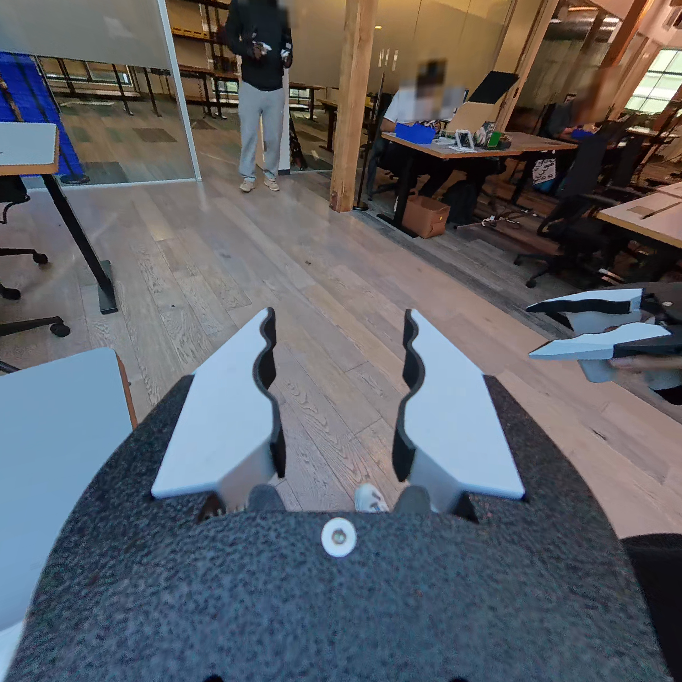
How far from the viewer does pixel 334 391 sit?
4.584ft

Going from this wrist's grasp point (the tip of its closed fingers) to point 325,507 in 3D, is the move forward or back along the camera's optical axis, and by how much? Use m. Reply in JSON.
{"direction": "forward", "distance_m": 0.877}

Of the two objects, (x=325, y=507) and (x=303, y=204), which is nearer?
(x=325, y=507)

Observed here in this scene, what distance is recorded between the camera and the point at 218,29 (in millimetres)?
4585

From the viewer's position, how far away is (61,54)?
2.295 metres

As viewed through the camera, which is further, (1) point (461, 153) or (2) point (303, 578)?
(1) point (461, 153)

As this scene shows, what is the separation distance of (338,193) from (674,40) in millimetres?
5947

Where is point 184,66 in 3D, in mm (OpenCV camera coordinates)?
(-2560, -4484, 4682)

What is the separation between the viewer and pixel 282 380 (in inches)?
55.46

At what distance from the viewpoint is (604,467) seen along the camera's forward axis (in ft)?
4.174

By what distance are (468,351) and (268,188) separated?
116.03 inches

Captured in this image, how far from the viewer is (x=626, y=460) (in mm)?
1307

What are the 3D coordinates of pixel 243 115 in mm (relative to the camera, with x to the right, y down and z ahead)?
(-935, -2173, 2754)

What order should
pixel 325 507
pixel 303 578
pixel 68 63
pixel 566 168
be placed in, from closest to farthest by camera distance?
1. pixel 303 578
2. pixel 325 507
3. pixel 68 63
4. pixel 566 168

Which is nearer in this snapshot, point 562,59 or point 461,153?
point 461,153

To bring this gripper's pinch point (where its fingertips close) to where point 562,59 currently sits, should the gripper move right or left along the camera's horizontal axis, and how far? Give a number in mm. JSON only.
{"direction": "right", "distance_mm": 3697}

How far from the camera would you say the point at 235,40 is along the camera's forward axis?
2.297 metres

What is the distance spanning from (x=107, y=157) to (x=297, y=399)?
164.42 inches

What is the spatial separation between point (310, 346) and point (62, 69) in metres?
3.868

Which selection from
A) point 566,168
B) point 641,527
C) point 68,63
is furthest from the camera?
point 566,168

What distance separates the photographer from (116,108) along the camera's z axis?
13.501ft

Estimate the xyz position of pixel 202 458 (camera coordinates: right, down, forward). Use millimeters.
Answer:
(-32, 27, 67)

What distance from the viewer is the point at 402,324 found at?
183.2 cm

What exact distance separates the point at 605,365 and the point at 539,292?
8.130ft

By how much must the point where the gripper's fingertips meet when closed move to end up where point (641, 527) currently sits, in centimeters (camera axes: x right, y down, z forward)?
(116.4, 73.5, 95.5)

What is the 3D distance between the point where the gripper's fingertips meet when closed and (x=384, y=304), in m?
1.859

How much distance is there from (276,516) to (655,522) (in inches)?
70.14
